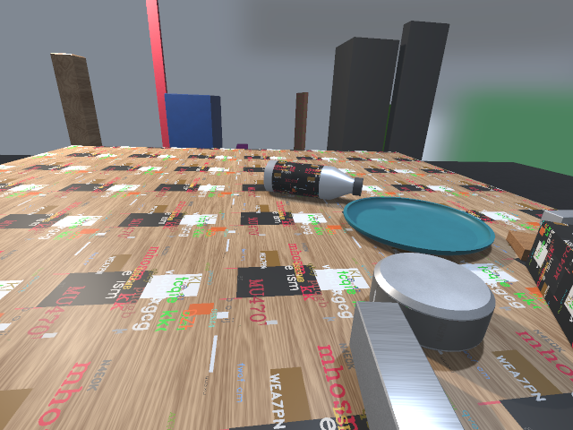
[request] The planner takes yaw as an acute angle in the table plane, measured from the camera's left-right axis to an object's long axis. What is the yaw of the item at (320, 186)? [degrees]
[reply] 19 degrees
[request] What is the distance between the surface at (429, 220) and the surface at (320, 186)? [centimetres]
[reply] 17.0 cm
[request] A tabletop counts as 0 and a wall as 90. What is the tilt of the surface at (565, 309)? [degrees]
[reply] 90 degrees
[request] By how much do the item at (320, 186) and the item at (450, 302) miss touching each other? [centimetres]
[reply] 21.7 cm
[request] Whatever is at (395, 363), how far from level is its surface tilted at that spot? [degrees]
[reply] 0 degrees
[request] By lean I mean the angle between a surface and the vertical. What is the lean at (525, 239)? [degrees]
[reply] 90 degrees
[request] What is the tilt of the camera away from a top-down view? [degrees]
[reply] 69 degrees
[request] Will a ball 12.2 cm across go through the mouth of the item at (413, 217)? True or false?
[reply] true
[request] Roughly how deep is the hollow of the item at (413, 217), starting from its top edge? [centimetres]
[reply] 1.1 cm
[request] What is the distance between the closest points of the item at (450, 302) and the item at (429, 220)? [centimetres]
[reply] 5.2 cm
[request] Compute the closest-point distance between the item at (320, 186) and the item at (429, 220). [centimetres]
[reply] 0.8 cm
